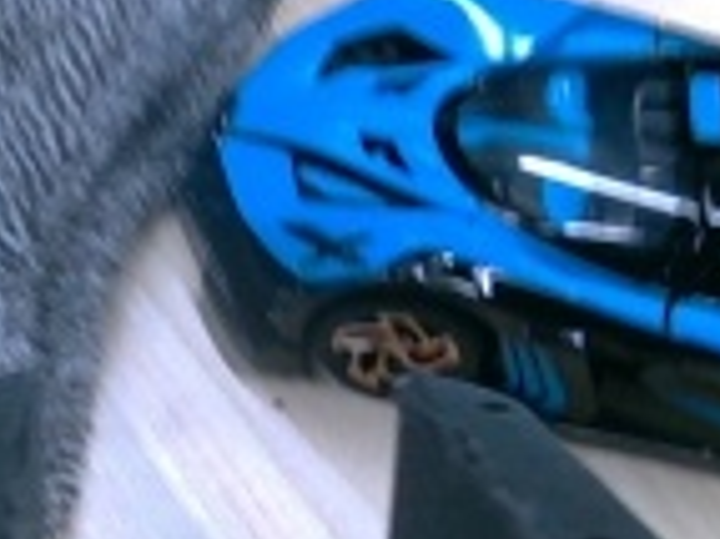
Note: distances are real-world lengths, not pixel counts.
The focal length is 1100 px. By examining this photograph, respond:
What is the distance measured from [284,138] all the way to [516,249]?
0.036 meters

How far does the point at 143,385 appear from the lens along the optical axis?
5.89 inches

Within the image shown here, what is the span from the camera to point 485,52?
0.562ft

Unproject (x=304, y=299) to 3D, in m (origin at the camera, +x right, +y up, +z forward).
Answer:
(-0.008, -0.004, 0.144)

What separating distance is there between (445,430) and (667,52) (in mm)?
102

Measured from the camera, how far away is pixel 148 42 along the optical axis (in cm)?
16.0

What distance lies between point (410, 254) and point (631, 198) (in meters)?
0.031

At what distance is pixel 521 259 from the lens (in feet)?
0.478

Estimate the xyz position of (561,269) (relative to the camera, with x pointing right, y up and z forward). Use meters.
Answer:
(0.024, 0.000, 0.146)

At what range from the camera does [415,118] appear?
162 mm

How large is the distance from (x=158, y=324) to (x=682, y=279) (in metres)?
0.069

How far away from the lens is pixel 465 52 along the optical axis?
0.171 m

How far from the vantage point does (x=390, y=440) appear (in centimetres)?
15.3

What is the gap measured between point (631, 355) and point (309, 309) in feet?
0.132

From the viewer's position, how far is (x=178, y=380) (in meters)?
0.152

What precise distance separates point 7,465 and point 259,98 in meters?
0.095

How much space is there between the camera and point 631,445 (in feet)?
0.517

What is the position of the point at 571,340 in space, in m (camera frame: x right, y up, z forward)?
(0.025, -0.009, 0.144)
